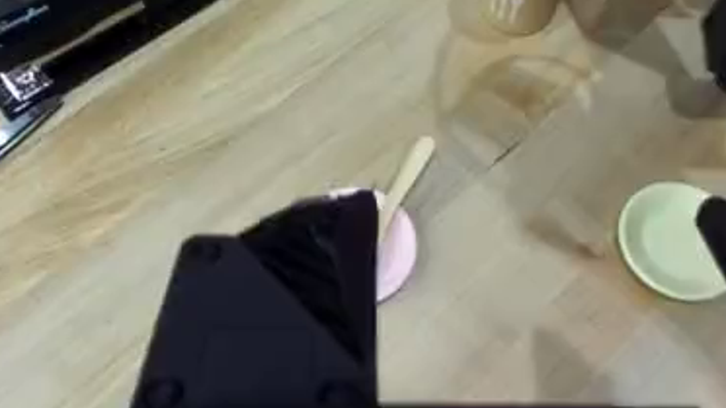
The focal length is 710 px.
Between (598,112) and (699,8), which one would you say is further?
(699,8)

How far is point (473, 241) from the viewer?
46.3 cm

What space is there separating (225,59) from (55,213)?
15.8 centimetres

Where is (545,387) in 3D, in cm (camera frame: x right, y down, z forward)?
(10.9, 10.8, 42.7)

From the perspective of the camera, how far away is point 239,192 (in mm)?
478

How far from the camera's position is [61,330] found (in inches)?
17.40

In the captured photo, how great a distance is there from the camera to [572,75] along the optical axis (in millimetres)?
514

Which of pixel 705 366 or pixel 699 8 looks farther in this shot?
pixel 699 8

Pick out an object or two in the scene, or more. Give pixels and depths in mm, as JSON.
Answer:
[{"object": "black stapler", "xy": [104, 26], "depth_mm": 498}]

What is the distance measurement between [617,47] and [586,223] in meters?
0.148

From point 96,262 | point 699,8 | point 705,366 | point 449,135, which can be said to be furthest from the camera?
point 699,8

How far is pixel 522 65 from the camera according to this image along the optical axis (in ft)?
1.698

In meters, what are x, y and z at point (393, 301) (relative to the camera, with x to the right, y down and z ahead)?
(0.019, 0.061, 0.448)

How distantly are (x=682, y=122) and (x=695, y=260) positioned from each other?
105mm

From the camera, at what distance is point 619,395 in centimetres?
42.3

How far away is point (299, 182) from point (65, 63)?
19.1 cm

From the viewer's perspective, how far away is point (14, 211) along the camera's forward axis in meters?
0.474

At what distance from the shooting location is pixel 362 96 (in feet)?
1.665
